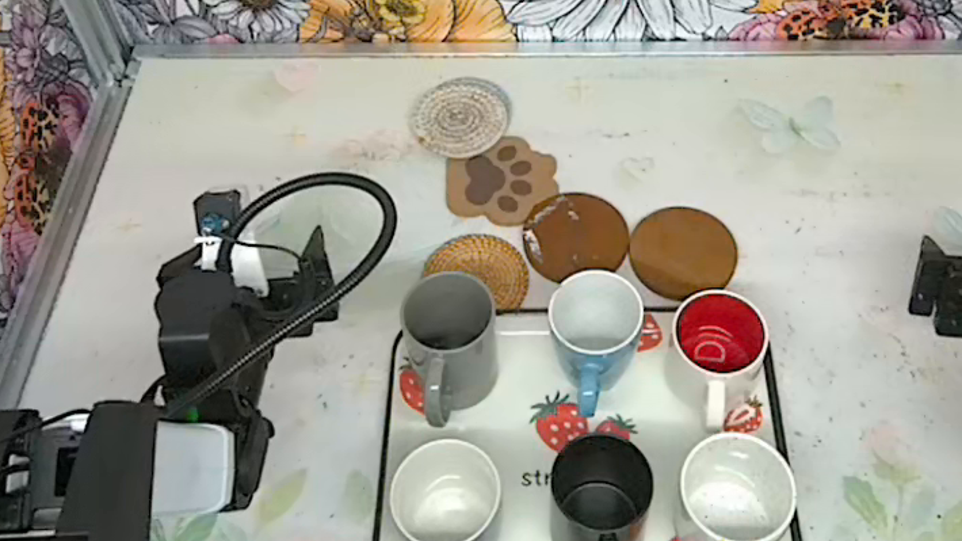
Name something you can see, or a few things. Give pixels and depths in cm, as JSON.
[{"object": "white mug purple handle", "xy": [446, 496], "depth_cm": 87.5}, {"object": "white strawberry serving tray", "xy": [653, 400], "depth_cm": 95.1}, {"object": "black mug", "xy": [603, 486], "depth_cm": 87.9}]
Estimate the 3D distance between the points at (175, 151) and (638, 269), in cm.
54.1
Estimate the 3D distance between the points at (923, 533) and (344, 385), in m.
0.53
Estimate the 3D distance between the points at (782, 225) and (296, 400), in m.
0.52
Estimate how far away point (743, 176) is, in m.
1.14
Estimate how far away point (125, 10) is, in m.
1.25
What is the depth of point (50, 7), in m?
1.15
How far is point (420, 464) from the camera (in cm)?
82.4
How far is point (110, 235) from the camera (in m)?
1.10
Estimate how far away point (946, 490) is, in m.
0.90
